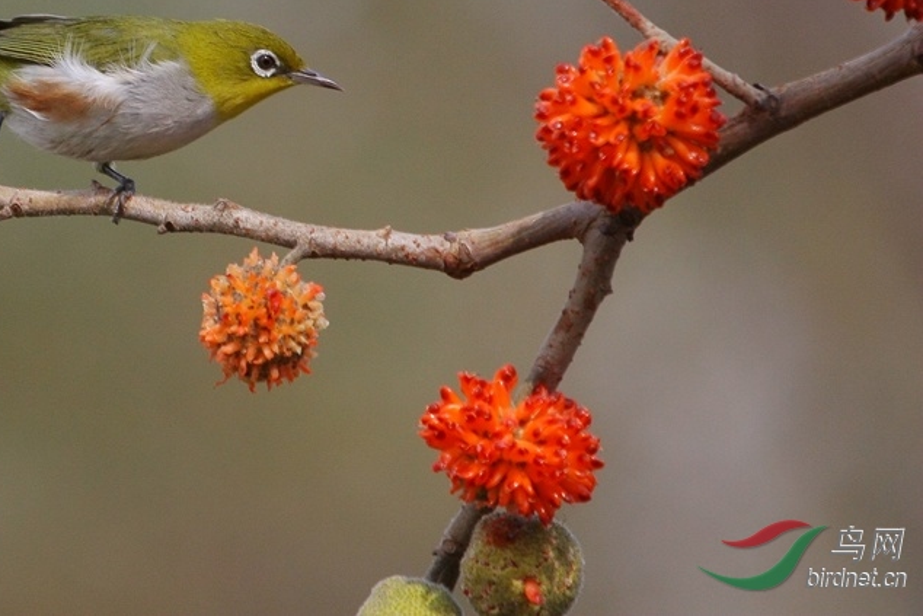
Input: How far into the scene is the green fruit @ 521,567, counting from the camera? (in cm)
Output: That's 45 centimeters.
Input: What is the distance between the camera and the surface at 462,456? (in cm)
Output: It's roughly 44 centimeters from the lens.
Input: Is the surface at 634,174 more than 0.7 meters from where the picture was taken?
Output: no
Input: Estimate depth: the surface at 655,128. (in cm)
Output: Approximately 43 centimeters.
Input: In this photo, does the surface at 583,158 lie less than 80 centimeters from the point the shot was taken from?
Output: yes
